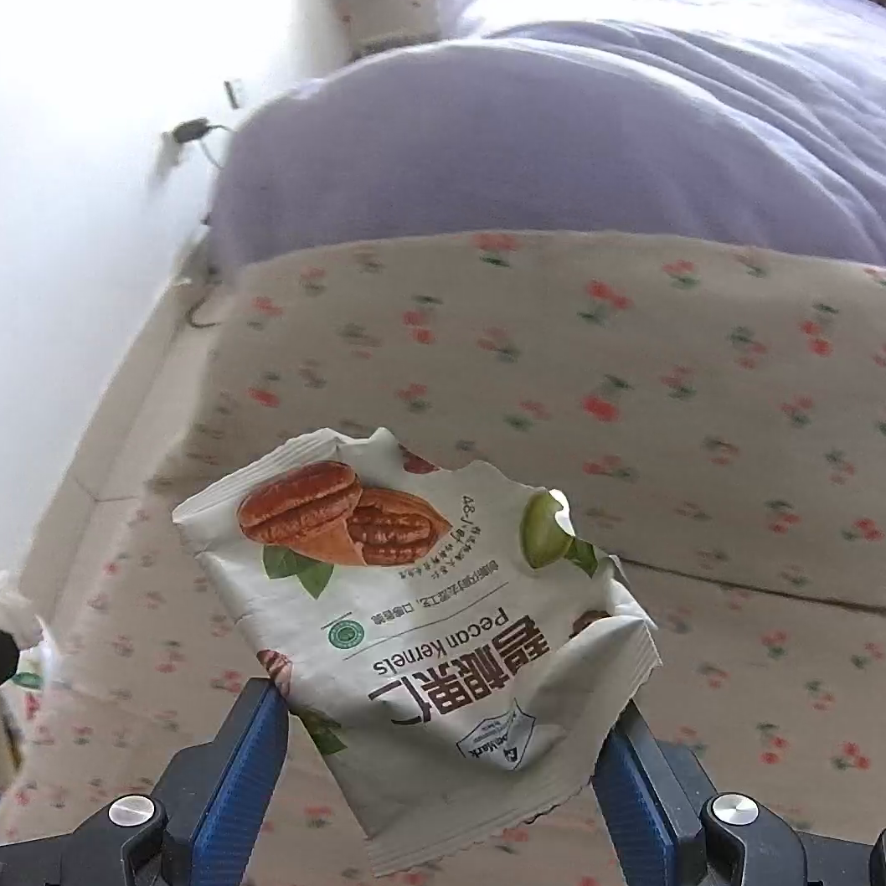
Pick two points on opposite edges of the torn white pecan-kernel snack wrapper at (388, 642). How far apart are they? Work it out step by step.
True span: about 6.3 cm
Edges: (288, 700), (573, 536)
Span in the image = sqrt((573 - 288)^2 + (700 - 536)^2) = 329 px
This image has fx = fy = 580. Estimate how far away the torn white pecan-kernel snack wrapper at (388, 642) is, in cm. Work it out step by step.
Depth = focal length * true span / span in the image = 580 * 6.3 / 329 = 11.1 cm
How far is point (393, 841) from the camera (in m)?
0.096
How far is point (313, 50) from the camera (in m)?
1.702
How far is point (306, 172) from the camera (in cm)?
22.2
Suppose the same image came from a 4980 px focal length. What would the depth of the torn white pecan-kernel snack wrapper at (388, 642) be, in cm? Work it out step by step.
Depth = focal length * true span / span in the image = 4980 * 6.3 / 329 = 95.4 cm
